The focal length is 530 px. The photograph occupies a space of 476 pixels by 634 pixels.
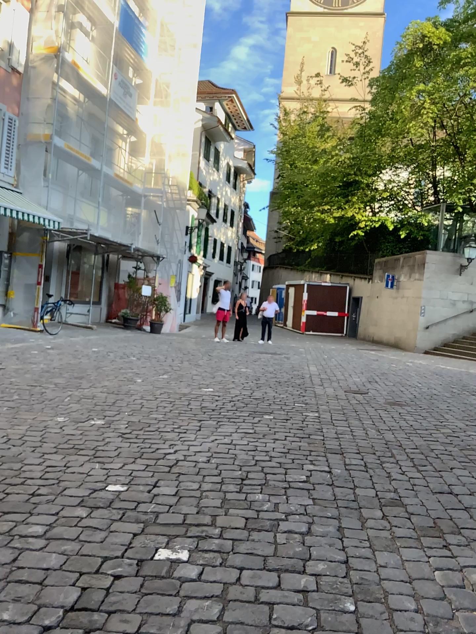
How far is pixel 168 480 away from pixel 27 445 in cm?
120

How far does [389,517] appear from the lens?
9.92ft

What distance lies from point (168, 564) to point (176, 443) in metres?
1.85

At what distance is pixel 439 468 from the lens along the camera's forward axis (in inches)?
158

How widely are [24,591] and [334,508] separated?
1743 millimetres

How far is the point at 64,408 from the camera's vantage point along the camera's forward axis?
16.1 feet

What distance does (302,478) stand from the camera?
3.59 m

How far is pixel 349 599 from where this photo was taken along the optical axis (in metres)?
2.16

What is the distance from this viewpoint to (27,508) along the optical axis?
2.83m

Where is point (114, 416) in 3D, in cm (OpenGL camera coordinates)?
(-111, -96, -479)

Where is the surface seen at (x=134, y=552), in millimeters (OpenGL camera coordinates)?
(-469, -1102, -2416)

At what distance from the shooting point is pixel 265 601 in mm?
2096

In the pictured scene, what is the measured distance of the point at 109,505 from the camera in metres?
2.92

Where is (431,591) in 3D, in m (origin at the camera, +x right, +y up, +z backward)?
(0.83, -1.21, -2.27)

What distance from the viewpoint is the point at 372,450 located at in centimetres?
434
